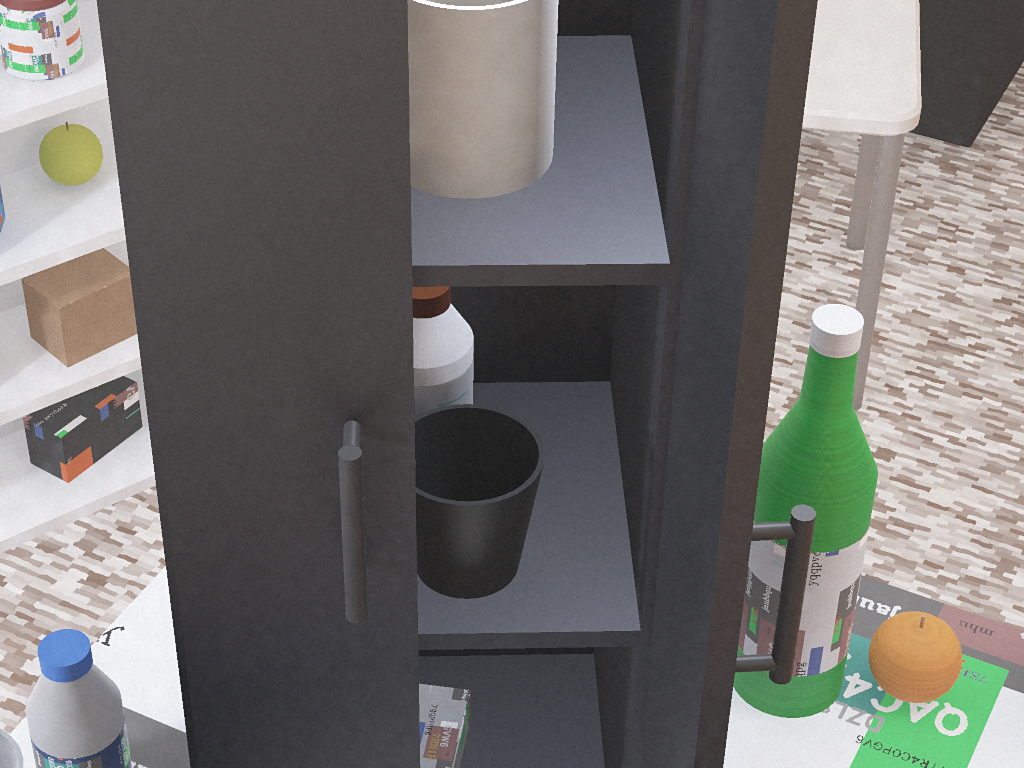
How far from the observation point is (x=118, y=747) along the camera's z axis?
1.212 m

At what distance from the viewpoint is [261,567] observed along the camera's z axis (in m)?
1.010

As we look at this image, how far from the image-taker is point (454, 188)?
0.958 meters

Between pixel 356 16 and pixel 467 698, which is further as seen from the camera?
pixel 467 698

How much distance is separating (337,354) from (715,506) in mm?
188

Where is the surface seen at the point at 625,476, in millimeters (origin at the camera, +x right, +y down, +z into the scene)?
(63, 52, 1142)

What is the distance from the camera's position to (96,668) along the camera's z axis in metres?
1.195

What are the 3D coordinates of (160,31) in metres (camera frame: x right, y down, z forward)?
(-0.141, -0.142, 0.823)

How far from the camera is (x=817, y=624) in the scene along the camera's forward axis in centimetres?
129.8

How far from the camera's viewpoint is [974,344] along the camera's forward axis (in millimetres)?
2871

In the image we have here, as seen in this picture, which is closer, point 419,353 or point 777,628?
point 777,628

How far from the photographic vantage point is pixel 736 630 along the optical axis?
0.900 m

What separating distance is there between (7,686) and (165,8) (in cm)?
165.9

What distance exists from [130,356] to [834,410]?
56.06 inches

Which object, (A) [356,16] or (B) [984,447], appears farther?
(B) [984,447]

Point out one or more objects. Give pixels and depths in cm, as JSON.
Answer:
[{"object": "bottle", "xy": [841, 495], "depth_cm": 123.5}, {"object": "cup", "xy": [473, 470], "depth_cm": 110.7}]

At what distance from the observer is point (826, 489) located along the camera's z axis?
1.233 m

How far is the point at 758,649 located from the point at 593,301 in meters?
0.280
